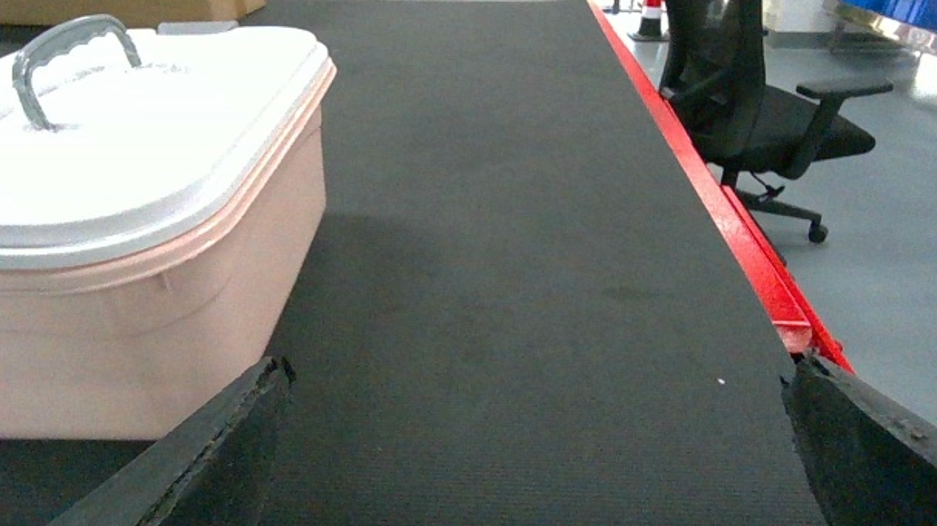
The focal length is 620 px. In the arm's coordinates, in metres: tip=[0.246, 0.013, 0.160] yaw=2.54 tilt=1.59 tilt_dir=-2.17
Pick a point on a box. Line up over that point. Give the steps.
Box: at (147, 300)
Spot straight below the gripper: below the picture
Offset right in the picture ≈ -0.160 m
Offset up in the picture ≈ 0.146 m
Picture right, in the arm's axes = (cos(yaw), sin(yaw)) = (cos(2.54), sin(2.54)) = (-0.824, 0.566)
Picture up, in the arm's axes = (-sin(yaw), cos(yaw)) = (-0.566, -0.824)
Move = offset right × picture right + offset up × picture up = -0.160 × (-0.824, 0.566) + 0.146 × (-0.566, -0.824) = (0.049, -0.211) m
New position = tip + move = (0.246, 0.013) + (0.049, -0.211) = (0.295, -0.198) m
Distance to move = √(0.049² + (-0.211)²) = 0.217 m
Already lined up (within 0.02 m)? 0.217 ≥ 0.02, so no
